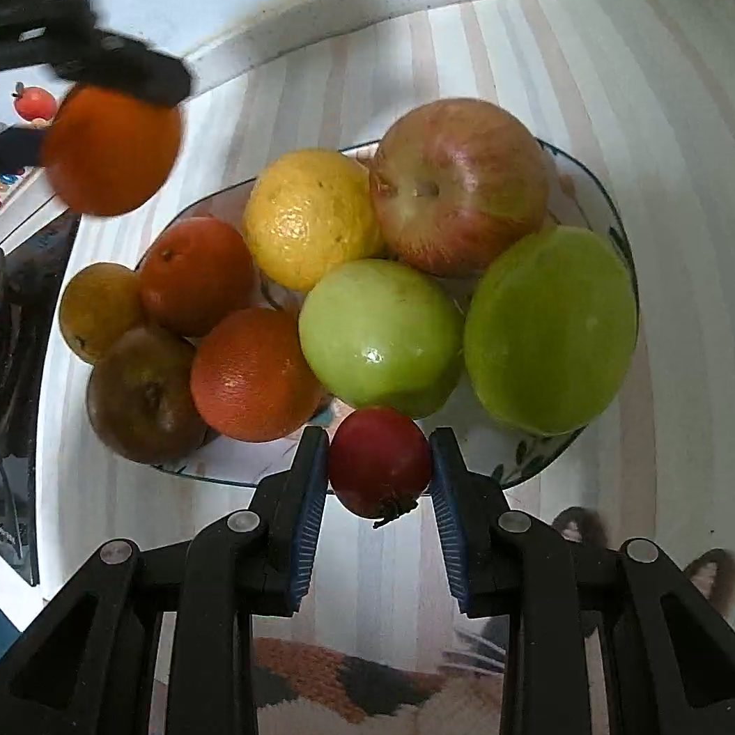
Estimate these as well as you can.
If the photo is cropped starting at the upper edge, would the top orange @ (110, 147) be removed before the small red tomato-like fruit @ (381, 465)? Yes
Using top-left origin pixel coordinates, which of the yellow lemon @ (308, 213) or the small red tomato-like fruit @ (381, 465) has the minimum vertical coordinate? The yellow lemon
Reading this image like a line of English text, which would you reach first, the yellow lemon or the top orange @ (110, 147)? The top orange
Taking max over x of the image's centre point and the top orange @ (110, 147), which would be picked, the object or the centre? The centre
